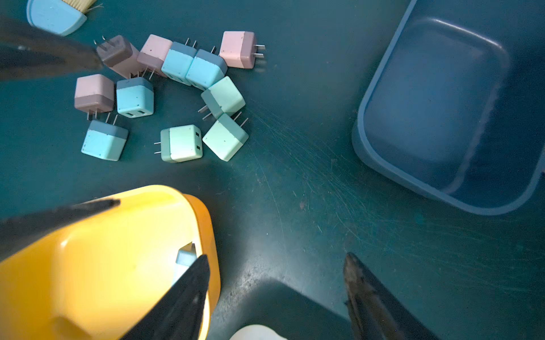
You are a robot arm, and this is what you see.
**How far to the side of the end effector does the loose plugs at column 179, row 63 lie, in meters?**
left: 0.13

**Estimate the distance between the fingertips and the yellow tray at column 88, row 265. (Unit: meters) Number only.**
0.30

**Is the dark-blue box at column 436, row 103 beyond where the jaws end up after a 0.4 m advance along their pointing direction? Answer yes or no.**
no

